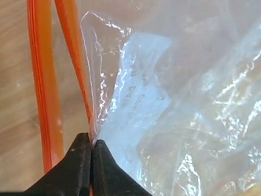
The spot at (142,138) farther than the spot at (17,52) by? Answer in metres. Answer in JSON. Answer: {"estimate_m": 0.062}
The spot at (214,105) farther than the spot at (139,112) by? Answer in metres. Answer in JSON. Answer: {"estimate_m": 0.036}
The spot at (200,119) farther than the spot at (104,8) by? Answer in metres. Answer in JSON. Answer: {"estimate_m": 0.062}
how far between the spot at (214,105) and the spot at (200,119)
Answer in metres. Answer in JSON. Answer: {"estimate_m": 0.017}
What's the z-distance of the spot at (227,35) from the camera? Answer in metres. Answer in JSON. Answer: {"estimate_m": 0.263}
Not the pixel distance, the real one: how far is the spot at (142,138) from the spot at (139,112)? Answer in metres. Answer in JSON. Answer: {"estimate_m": 0.023}
